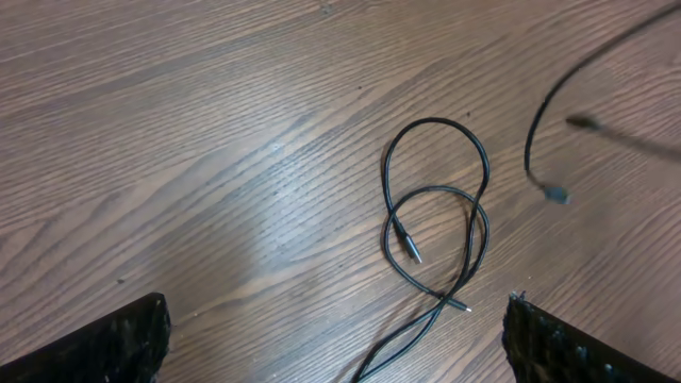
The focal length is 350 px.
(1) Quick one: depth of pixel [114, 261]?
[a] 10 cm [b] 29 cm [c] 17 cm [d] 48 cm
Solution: b
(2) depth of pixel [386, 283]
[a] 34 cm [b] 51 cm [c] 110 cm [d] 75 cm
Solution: a
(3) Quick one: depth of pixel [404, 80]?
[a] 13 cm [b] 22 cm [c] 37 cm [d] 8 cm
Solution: c
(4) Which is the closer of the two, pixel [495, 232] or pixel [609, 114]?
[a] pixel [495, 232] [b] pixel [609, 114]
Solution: a
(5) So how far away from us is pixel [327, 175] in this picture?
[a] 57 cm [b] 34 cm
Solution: b
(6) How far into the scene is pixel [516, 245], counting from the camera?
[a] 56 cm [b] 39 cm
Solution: b
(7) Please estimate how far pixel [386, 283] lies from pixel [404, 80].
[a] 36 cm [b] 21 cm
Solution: b
